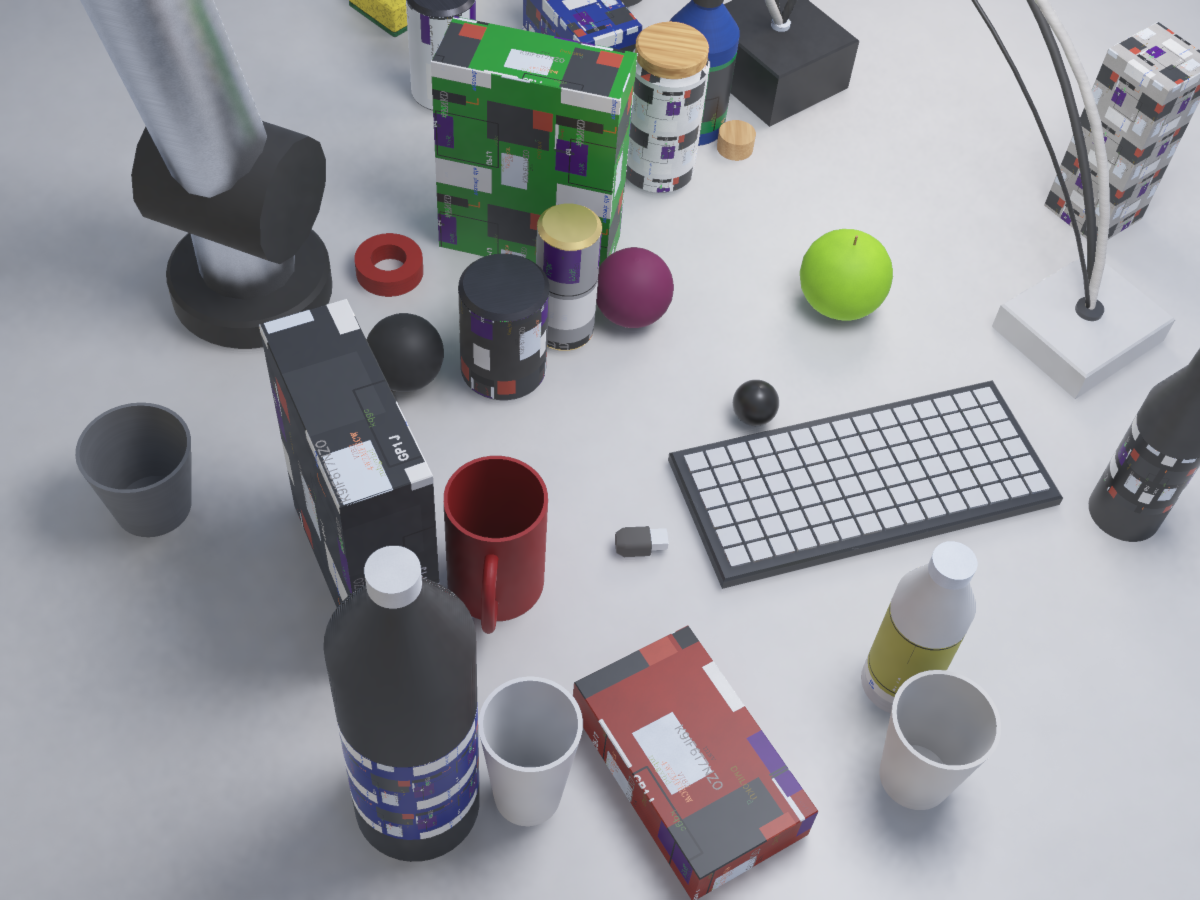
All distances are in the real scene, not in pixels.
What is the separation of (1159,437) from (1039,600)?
0.524ft

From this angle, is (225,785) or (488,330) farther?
(488,330)

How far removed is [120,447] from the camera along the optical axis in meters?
1.153

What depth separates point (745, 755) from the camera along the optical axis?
1.027 m

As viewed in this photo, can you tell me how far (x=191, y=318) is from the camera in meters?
1.258

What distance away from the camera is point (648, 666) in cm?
106.4

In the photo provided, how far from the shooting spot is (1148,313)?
1.316 m

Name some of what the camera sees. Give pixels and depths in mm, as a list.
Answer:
- bottle (406, 708): 827 mm

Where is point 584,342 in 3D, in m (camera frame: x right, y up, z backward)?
(-0.014, 0.094, -1.291)

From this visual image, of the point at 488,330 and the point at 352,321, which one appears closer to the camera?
the point at 352,321

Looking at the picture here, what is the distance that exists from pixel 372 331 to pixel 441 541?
19.1 cm

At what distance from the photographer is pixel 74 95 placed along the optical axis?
4.770ft

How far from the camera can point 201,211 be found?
1.167m

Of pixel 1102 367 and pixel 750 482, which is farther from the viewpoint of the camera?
pixel 1102 367

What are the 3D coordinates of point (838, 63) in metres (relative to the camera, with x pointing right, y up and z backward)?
(0.240, 0.389, -1.481)

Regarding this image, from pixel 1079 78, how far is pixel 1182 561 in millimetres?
404

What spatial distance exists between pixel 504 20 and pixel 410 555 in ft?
3.024

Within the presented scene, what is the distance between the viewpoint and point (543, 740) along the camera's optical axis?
1027 millimetres
